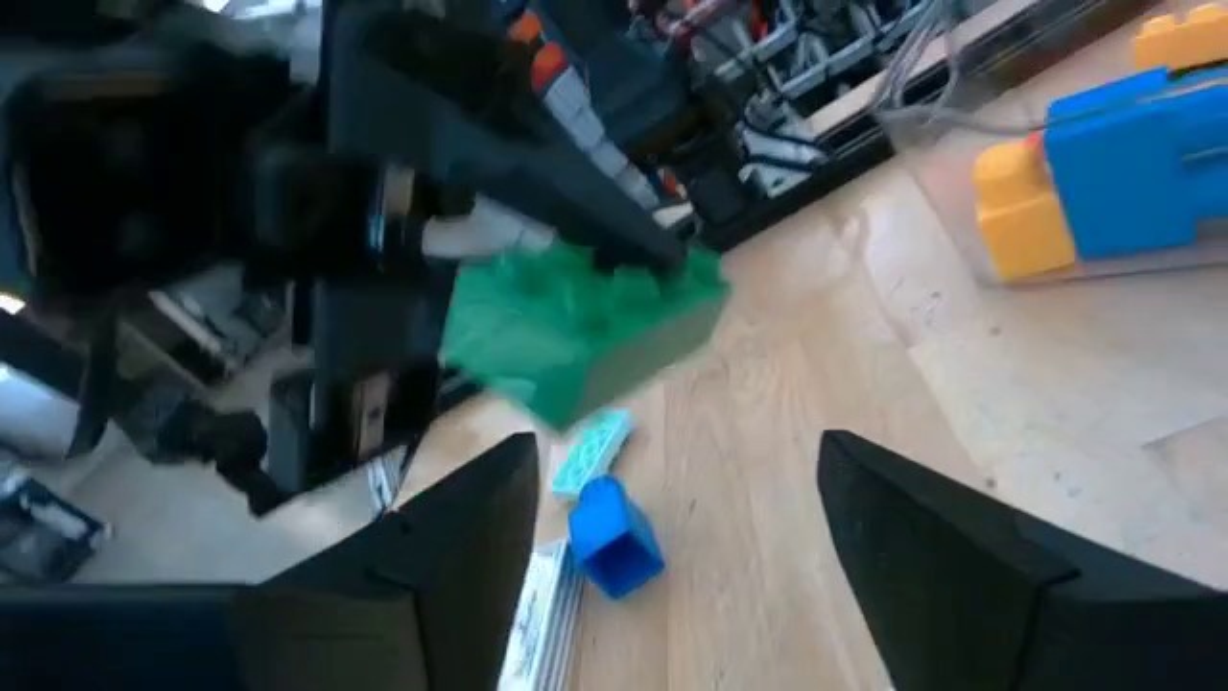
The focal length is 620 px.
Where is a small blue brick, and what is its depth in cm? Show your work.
Position in the image: (616, 548)
Edge pixels: (579, 493), (640, 584)
Span in the image = sqrt((640 - 579)**2 + (584 - 493)**2) = 110 px
True span ~ 5.4 cm
Distance = focal length * true span / span in the image = 620 * 5.4 / 110 = 30.4 cm
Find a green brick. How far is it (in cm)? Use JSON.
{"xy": [565, 333], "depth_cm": 11.1}
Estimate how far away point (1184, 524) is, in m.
0.18
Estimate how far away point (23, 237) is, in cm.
11.5
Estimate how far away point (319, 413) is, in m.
0.17
